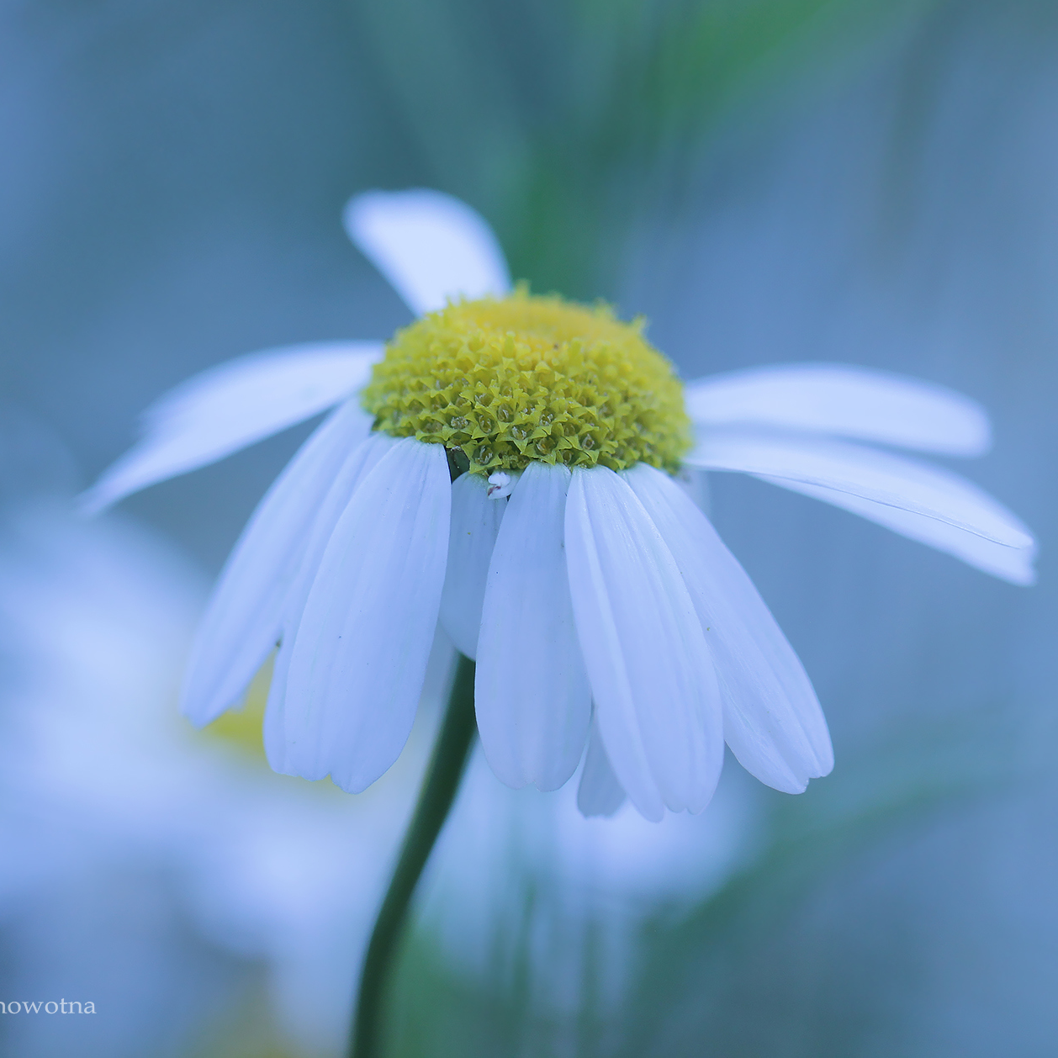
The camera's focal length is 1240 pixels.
Q1. what depth is the white petal seen at <642, 651> at
(Unit: cm)
A1. 4.3

Q2. Now find how far the white petal seen at <642, 651> is from the yellow disc floret seen at <531, 385>. (Unit: cm)
A2. 1.3

Q3. Less than 3 cm between the lens and the yellow disc floret seen at <531, 385>?
A3. No.

Q4. how far apart the surface at <554, 756> and the surface at <645, 663>
(Unit: cm)
A4. 0.4

Q5. depth of the surface at <554, 756>
(Unit: cm)
A5. 4.2

